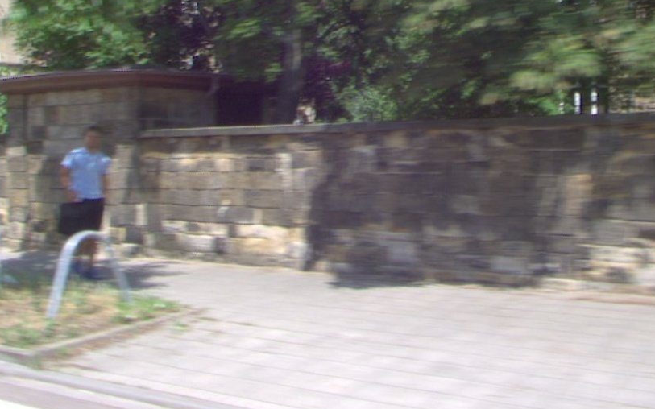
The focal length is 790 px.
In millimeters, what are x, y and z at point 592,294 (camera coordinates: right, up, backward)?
(2659, -864, -7885)

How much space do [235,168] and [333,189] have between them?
1.53 metres

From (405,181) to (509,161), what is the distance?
50.8 inches

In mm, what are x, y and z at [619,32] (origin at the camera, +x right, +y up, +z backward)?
(2704, 1533, -7171)

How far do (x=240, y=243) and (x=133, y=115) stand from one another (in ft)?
8.13

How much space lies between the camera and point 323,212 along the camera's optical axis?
9636mm

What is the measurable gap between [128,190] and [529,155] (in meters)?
5.93

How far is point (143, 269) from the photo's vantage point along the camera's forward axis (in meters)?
10.3

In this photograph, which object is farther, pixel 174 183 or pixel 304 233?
pixel 174 183

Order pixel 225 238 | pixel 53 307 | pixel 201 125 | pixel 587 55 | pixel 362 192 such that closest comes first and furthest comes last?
pixel 53 307 < pixel 587 55 < pixel 362 192 < pixel 225 238 < pixel 201 125

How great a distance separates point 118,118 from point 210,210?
2.11 meters

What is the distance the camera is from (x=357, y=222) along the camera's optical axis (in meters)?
9.34

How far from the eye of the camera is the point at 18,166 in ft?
41.6

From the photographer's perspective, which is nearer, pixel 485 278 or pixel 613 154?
pixel 613 154

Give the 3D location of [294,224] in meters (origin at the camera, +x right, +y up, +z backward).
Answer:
(-0.40, -0.23, -9.81)

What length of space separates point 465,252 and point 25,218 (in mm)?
7484

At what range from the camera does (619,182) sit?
25.0 ft

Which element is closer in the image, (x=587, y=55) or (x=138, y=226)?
(x=587, y=55)

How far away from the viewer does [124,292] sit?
747cm

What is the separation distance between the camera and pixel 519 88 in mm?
7210

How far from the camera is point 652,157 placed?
7478 millimetres

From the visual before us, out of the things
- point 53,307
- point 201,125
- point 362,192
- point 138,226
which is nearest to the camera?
point 53,307

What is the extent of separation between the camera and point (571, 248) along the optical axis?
7897mm
